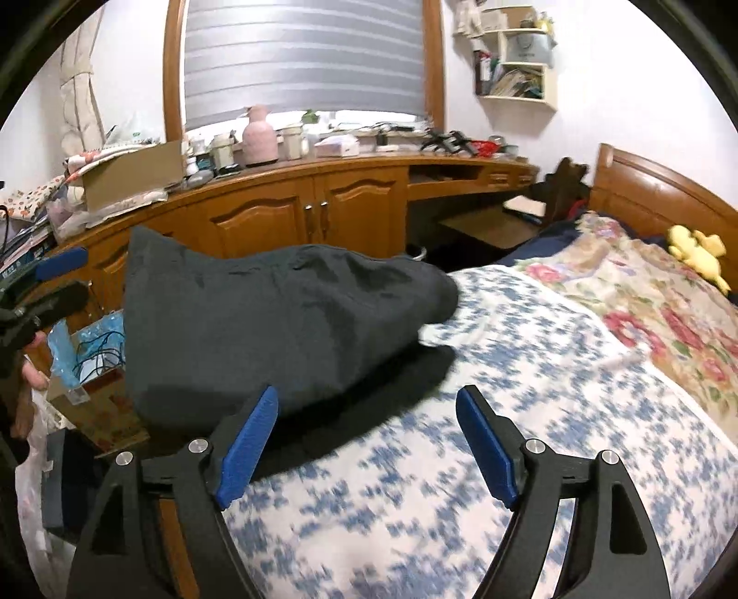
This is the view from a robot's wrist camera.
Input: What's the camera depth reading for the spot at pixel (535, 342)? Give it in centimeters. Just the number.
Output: 39.1
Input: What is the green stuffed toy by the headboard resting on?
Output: The toy is yellow, and it's on the floral bedding.
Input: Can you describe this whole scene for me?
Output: This is a bedroom with a bed covered in a blue and white floral sheet, with a colourful flowered cover near the wooden headboard. A dark piece of cloth is held up over the bed, with black and blue gripper fingers in the foreground. Behind it, a long wooden cabinet with a cluttered top runs beneath a window with a grey blind, and a small shelf hangs on the white wall.
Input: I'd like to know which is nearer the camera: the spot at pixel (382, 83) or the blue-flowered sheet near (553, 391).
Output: blue-flowered sheet near (553, 391)
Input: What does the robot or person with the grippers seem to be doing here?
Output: Someone seems to be handling or folding a dark piece of fabric over the bed using grippers.
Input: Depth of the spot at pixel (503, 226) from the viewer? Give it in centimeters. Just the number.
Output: 112.3
